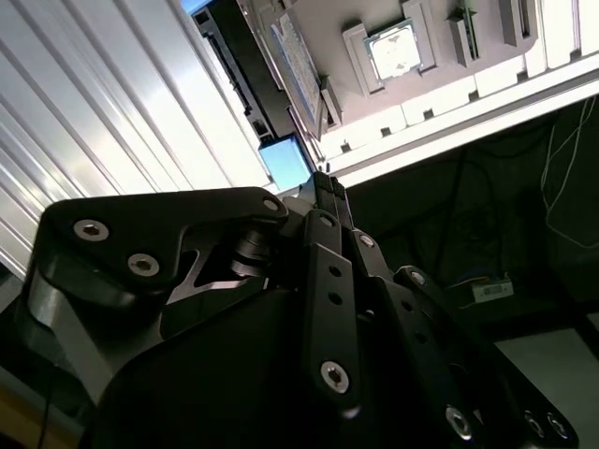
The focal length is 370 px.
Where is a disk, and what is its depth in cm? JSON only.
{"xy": [285, 162], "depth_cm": 19.3}
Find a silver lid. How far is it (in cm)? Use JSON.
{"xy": [393, 51], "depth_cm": 28.7}
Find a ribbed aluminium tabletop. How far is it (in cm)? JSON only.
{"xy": [113, 112], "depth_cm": 34.9}
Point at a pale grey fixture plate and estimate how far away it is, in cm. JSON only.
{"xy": [374, 104], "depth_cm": 32.3}
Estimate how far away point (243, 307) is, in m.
0.080
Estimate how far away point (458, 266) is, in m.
1.437
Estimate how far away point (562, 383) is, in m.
1.361
